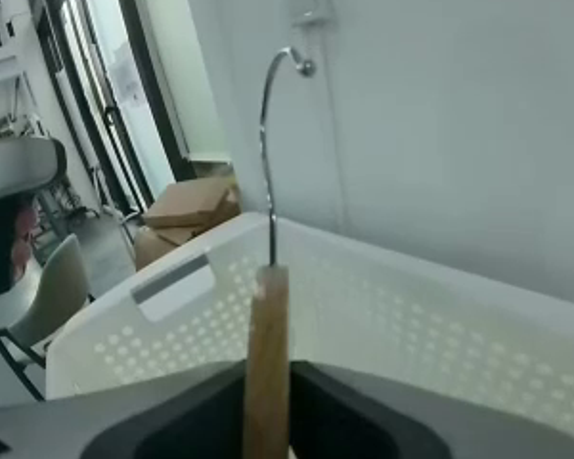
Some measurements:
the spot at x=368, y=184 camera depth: 26.5 in
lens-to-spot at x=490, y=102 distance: 16.3 in
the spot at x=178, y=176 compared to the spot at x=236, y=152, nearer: the spot at x=236, y=152
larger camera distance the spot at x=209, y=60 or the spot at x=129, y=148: the spot at x=129, y=148
